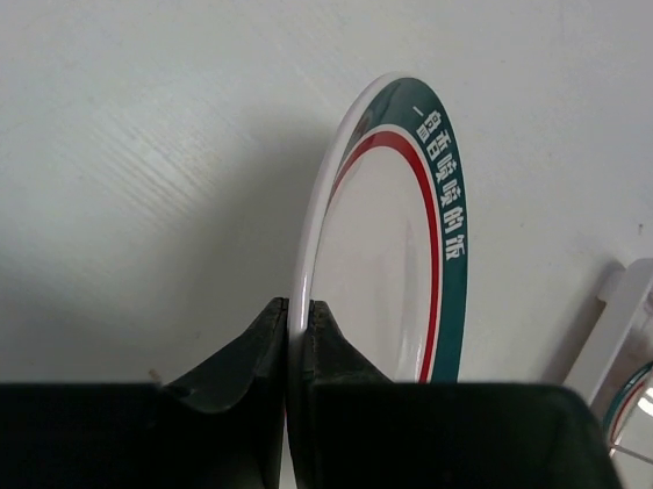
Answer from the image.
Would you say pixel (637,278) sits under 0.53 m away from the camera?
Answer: Yes.
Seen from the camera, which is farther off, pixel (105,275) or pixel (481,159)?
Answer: Pixel (481,159).
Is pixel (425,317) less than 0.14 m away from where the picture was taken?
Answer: No.
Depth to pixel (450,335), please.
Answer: About 0.26 m.
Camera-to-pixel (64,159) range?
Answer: About 0.22 m.
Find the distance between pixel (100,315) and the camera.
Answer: About 0.23 m.
